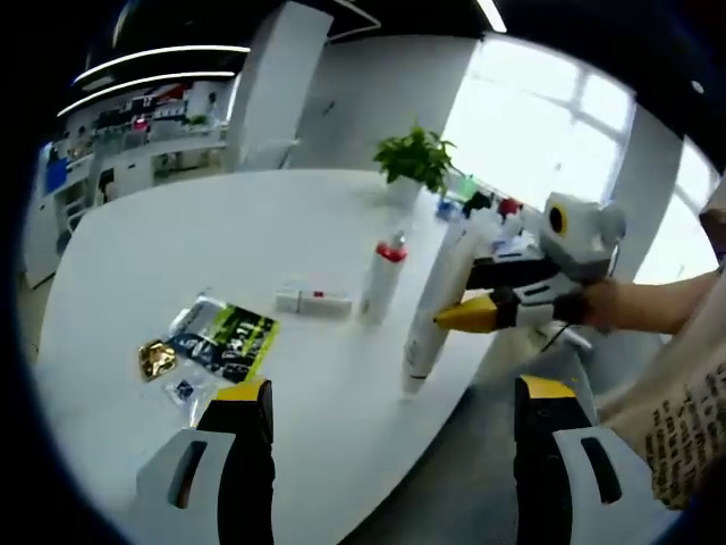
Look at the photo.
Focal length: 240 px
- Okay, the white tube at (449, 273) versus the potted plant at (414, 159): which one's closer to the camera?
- The white tube
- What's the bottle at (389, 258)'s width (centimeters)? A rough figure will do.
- 4 cm
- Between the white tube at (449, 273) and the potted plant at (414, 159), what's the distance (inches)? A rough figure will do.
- 33 in
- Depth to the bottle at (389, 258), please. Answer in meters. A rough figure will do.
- 0.32 m
